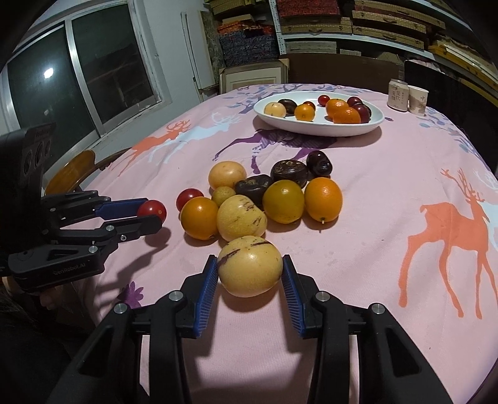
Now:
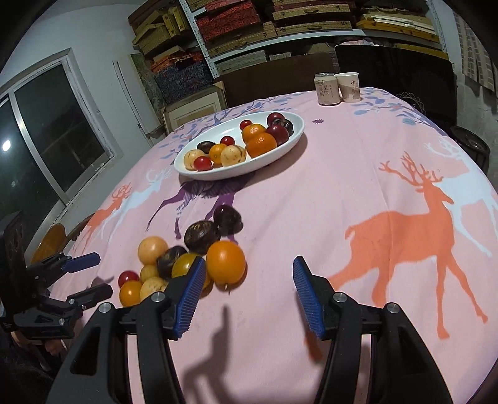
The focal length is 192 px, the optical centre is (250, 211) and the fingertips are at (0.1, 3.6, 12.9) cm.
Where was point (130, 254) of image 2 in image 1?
[191, 179]
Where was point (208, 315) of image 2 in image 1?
[296, 249]
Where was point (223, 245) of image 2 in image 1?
[326, 182]
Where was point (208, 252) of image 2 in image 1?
[307, 185]
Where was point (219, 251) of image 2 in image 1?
[322, 186]
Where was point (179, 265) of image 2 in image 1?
[277, 187]
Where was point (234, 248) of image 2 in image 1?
[335, 188]
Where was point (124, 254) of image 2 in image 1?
[183, 177]
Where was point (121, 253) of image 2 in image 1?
[179, 175]
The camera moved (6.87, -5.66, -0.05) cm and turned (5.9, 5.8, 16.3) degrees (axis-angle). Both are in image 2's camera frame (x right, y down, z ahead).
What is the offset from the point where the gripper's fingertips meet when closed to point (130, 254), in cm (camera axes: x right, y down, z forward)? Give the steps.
Match in image 1: (191, 179)
Lens distortion: too large to triangulate
Estimated depth ≈ 24.6 cm
Right of the camera ≈ -18.2 cm
Down from the camera ≈ 6.6 cm
From the fingertips = (right, down, depth) - fingertips = (-18.2, 6.6, 24.6) - (0.1, 3.6, 12.9) = (-18.3, 3.0, 11.7) cm
Between the fingers? no
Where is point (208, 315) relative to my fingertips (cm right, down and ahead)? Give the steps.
Match in image 1: (296, 249)
Lens distortion: too large to triangulate
Estimated depth ≈ 15.1 cm
Right of the camera ≈ -3.8 cm
Down from the camera ≈ 9.3 cm
From the fingertips = (right, down, depth) - fingertips = (-3.8, 9.3, 15.1) - (0.1, 3.6, 12.9) = (-3.9, 5.7, 2.2) cm
Between the fingers? no
